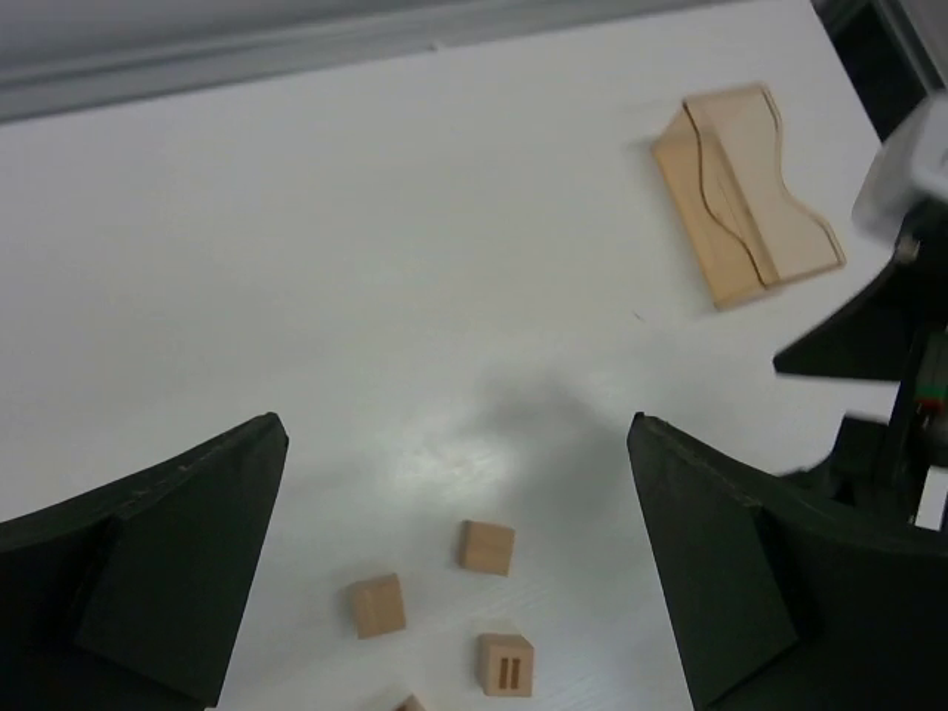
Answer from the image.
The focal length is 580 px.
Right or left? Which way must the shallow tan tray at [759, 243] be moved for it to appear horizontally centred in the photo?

left

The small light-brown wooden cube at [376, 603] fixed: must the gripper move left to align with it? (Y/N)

Y

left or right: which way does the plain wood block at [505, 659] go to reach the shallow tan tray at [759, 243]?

right

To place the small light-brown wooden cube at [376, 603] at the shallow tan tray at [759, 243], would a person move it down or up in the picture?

up

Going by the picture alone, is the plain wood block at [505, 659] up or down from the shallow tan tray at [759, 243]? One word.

down

